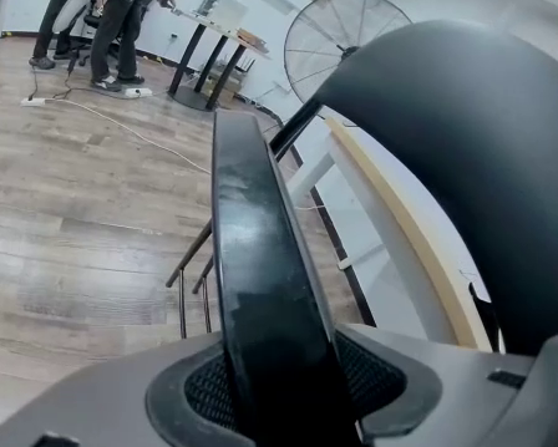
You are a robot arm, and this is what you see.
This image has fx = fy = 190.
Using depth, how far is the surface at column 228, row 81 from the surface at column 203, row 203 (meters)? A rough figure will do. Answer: approx. 2.12 m
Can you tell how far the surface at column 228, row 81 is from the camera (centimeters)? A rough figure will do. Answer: approx. 219 cm
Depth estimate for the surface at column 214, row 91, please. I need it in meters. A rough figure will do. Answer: approx. 1.70 m
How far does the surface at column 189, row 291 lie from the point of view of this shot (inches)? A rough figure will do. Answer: approx. 28 in
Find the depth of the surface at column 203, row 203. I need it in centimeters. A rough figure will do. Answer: approx. 104 cm
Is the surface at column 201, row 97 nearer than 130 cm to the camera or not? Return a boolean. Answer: false
